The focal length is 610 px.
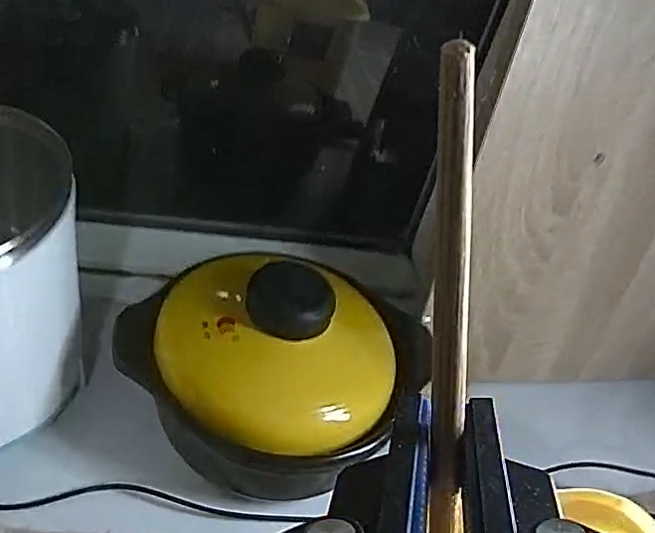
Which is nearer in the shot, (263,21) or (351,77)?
(263,21)

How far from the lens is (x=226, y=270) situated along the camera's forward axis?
14.29 inches

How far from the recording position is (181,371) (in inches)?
12.47

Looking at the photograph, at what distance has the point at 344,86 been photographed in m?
0.440

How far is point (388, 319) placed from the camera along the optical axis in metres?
0.396

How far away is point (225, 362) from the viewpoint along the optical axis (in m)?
0.315

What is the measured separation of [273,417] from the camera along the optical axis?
1.001 ft

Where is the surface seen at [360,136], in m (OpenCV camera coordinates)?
(0.024, -0.101, 0.470)

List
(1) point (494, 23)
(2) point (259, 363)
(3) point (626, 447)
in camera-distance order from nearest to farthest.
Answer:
(2) point (259, 363) → (1) point (494, 23) → (3) point (626, 447)

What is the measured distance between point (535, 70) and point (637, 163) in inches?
4.51

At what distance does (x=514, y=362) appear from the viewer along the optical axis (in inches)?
18.62

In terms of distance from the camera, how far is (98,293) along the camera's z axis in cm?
45.3

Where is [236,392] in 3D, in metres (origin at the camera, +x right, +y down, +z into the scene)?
(-0.048, 0.064, 0.308)

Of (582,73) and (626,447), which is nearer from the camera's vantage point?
(582,73)

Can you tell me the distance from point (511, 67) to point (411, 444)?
0.293 meters

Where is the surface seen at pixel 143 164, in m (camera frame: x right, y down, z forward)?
(-0.146, -0.078, 0.463)

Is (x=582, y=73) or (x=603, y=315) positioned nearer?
(x=582, y=73)

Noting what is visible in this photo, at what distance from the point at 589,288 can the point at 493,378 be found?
10.7 centimetres

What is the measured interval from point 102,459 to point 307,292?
168 millimetres

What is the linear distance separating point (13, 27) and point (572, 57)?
1.238ft

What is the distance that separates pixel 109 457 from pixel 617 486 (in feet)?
1.205

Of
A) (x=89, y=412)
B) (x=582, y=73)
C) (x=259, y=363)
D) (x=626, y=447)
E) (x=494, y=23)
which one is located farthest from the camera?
(x=626, y=447)

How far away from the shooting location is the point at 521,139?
36.1 cm
